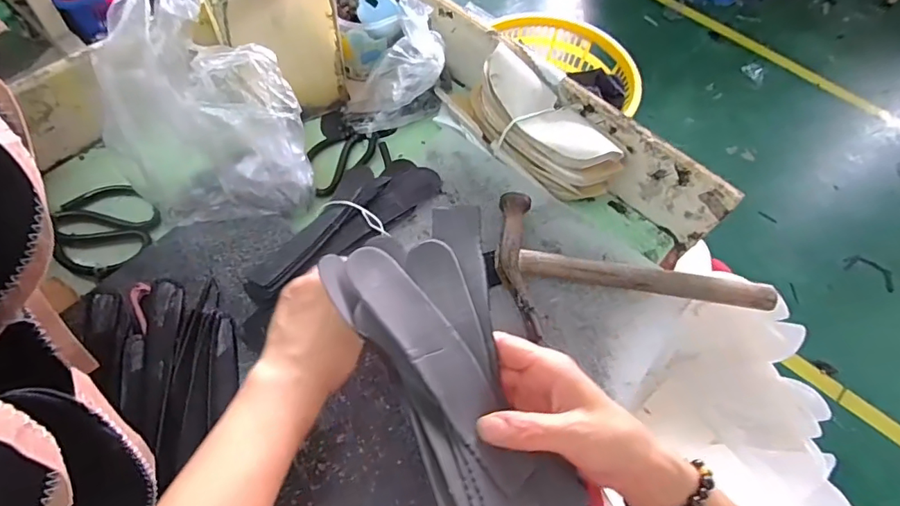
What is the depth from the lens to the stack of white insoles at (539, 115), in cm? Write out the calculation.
Opposite edges: (481, 78), (605, 191)
Real size parallel to the image plane ≈ 17.1 cm
Size in pixels = √((605 − 481)² + (191 − 78)²) = 168 px
Focal length ≈ 490 px
Distance from the camera = focal length × real size / size in pixels = 490 × 17.1 / 168 = 49.9 cm
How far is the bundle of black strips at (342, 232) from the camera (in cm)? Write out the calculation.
Opposite edges: (245, 290), (429, 168)
Real size parallel to the image plane ≈ 20.8 cm
Size in pixels = √((429 − 245)² + (290 − 168)²) = 221 px
Distance from the camera = focal length × real size / size in pixels = 490 × 20.8 / 221 = 46.1 cm
